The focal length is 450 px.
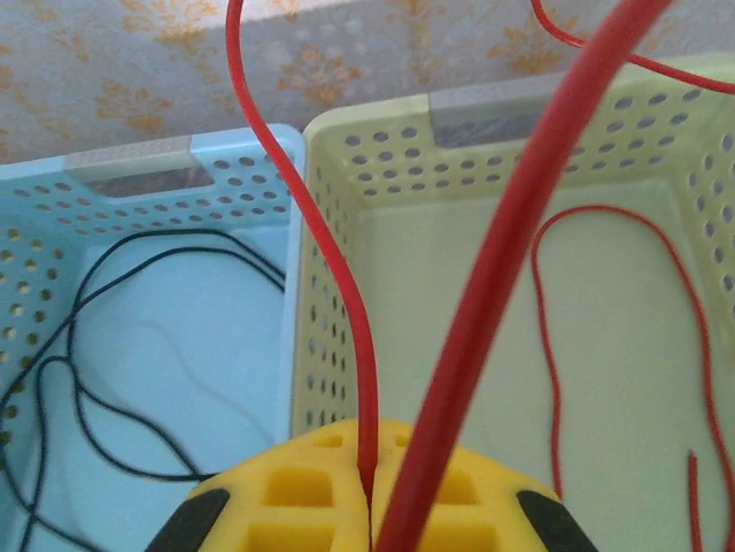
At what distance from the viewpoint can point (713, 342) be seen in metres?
0.224

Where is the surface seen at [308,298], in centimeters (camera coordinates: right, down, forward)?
(-2.8, 1.2, 19.9)

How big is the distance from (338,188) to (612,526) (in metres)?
0.217

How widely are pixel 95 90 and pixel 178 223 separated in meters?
0.116

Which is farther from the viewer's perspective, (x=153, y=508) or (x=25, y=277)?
(x=25, y=277)

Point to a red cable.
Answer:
(342, 277)

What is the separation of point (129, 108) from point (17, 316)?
0.533 ft

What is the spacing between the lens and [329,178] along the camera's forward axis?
243mm

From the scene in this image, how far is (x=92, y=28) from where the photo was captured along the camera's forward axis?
269 millimetres

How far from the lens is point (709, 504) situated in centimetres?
20.2

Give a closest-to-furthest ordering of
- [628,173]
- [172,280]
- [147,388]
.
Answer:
[628,173] < [147,388] < [172,280]

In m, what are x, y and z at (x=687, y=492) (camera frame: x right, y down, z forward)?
(0.146, 0.102, 0.206)

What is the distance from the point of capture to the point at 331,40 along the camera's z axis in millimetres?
277

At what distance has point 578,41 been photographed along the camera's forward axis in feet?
0.896

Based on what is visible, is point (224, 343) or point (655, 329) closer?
point (655, 329)

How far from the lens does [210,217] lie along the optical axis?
0.292 metres

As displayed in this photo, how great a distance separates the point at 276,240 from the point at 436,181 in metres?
0.111

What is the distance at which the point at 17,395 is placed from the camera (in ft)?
0.895
